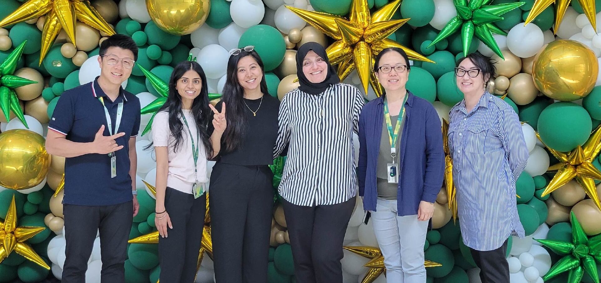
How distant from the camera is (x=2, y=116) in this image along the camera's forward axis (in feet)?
9.31

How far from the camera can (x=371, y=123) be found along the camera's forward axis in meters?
2.05

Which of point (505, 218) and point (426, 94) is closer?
point (505, 218)

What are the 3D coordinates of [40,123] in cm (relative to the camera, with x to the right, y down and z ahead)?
(-176, -12, 294)

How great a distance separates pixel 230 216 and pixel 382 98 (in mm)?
962

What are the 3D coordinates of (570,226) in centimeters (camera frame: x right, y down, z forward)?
(167, 53, 269)

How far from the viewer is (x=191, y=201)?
7.06 feet

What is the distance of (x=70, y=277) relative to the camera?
6.63 feet

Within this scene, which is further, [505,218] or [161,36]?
[161,36]

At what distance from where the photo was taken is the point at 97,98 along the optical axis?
79.0 inches

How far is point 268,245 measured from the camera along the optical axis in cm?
232

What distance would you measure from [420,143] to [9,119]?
2516 mm

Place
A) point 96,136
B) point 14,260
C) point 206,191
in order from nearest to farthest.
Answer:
point 96,136, point 206,191, point 14,260

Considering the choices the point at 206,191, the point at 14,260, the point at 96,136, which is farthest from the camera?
the point at 14,260

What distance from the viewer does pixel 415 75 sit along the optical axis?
2.55 m

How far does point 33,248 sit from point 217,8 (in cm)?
211

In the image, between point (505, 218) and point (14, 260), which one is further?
point (14, 260)

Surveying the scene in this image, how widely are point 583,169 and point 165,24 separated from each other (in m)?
2.63

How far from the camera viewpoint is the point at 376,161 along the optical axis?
202 cm

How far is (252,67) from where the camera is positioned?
2.22 metres

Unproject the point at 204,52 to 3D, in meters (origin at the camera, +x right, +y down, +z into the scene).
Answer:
(-0.60, -0.56, 2.74)

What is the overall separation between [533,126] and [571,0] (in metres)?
0.78

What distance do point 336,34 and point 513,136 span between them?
114 centimetres
